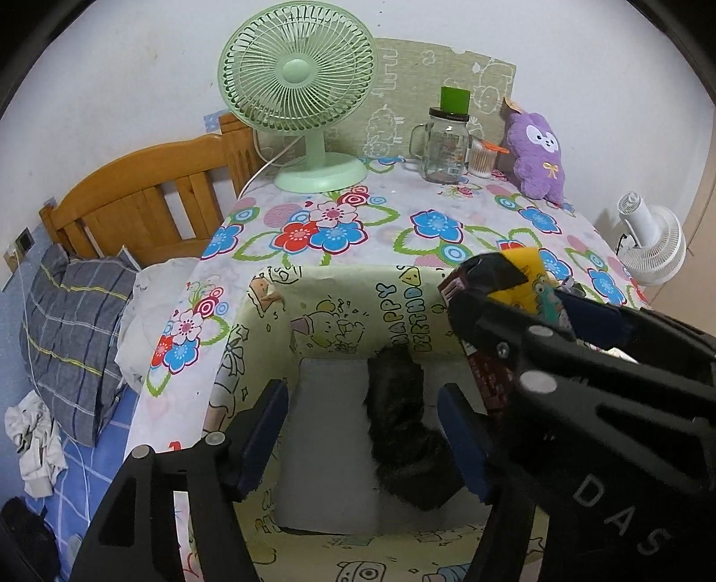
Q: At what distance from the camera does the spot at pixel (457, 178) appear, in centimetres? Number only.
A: 45.1
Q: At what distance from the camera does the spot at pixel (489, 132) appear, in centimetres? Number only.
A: 48.8
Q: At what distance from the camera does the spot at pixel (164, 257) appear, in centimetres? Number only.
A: 68.6
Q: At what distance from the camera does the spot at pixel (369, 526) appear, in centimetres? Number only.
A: 13.8
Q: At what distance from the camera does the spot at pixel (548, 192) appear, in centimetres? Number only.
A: 44.5
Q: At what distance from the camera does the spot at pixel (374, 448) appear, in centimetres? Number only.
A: 16.0
